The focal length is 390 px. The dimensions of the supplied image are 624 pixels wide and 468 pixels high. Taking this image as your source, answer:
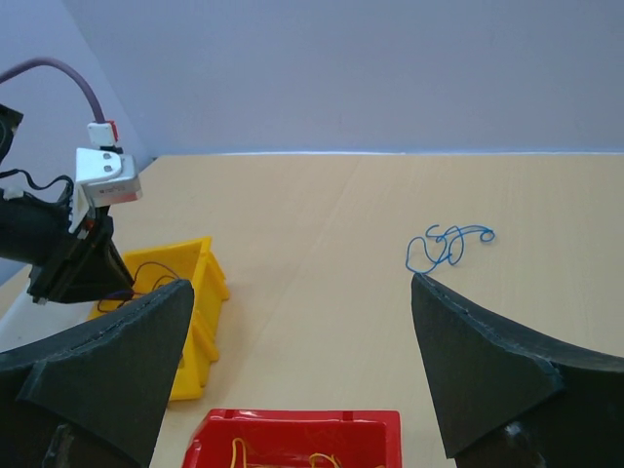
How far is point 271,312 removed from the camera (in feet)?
1.496

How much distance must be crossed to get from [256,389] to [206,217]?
347 mm

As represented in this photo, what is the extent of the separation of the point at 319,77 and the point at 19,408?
2.132 ft

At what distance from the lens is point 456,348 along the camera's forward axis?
0.103m

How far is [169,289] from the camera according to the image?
129 mm

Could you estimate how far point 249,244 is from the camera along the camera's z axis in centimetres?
56.6

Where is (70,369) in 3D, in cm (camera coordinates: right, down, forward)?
(-4.8, 2.6, 7.5)

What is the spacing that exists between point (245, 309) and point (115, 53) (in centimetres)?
63.4

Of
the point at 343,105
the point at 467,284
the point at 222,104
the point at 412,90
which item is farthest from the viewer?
the point at 222,104

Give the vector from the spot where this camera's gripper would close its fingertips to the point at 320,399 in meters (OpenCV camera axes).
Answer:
(0.011, 0.133, 0.211)

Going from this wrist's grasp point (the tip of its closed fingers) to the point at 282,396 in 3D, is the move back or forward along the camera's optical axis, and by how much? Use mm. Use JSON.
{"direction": "forward", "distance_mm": 221}

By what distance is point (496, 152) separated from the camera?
0.603 meters

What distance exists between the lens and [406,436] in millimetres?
318

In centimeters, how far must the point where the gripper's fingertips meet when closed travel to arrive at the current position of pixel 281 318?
30.8

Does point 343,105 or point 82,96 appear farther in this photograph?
point 82,96

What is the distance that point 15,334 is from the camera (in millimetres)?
427

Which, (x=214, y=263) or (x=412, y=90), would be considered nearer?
(x=214, y=263)

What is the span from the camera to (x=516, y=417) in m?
0.073

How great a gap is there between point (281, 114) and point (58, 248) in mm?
482

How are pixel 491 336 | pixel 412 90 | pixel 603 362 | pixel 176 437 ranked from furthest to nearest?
pixel 412 90
pixel 176 437
pixel 491 336
pixel 603 362

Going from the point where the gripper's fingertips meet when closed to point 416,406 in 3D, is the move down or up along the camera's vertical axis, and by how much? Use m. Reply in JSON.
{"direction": "down", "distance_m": 0.129}

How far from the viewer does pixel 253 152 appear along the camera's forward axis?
31.56 inches

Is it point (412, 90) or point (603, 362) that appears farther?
point (412, 90)

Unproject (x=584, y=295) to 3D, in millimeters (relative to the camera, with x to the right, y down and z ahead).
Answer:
(269, 59, 379)

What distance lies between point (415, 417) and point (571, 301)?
0.645ft

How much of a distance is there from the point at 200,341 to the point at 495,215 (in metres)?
0.388

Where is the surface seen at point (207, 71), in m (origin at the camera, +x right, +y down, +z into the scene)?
(-0.199, -0.309, 0.716)
